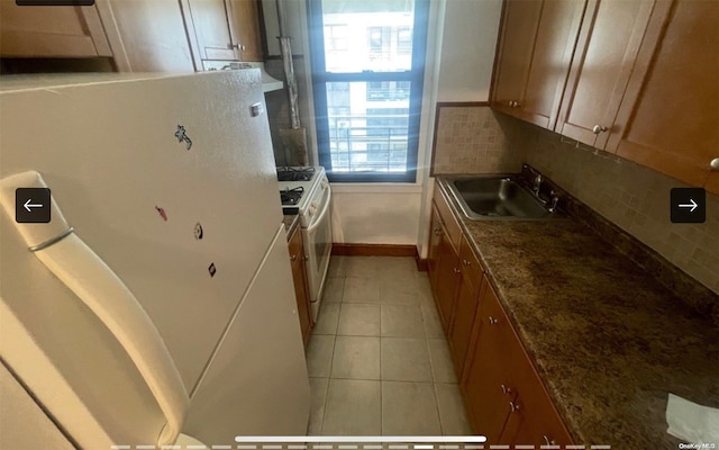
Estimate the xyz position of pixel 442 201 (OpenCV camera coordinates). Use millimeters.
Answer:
(572, -160, 2146)

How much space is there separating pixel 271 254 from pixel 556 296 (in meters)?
1.01

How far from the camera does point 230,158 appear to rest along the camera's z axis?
75 cm

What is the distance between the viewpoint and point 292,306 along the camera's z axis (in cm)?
128

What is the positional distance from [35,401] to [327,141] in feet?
7.87

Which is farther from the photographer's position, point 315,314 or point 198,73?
point 315,314

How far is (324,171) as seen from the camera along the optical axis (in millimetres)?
2484

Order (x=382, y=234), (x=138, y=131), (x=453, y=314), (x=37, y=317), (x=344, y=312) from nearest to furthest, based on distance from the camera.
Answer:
(x=37, y=317) < (x=138, y=131) < (x=453, y=314) < (x=344, y=312) < (x=382, y=234)

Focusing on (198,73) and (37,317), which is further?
(198,73)

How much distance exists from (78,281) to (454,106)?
222 cm

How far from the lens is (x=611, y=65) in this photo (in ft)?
3.37

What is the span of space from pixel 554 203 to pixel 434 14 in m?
1.48

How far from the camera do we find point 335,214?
2.81 m

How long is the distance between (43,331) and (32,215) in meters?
0.12

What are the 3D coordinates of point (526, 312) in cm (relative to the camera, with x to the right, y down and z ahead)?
(56, 29, 104)

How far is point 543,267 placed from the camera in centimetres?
127

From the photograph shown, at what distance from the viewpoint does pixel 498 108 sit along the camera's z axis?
1984mm

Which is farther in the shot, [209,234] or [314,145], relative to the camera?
[314,145]

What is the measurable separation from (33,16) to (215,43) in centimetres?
84

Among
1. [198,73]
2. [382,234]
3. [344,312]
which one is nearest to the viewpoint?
[198,73]

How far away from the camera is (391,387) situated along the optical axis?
70.1 inches

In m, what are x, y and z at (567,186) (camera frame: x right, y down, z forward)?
(1.19, -0.22, 1.77)

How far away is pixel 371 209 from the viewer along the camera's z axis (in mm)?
2766
